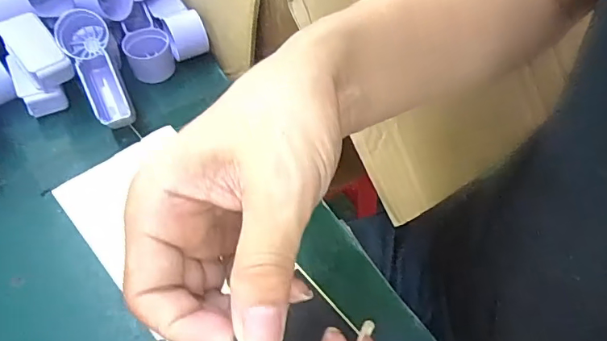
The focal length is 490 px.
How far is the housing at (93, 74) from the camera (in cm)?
40.3
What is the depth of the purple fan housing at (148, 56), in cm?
43.6
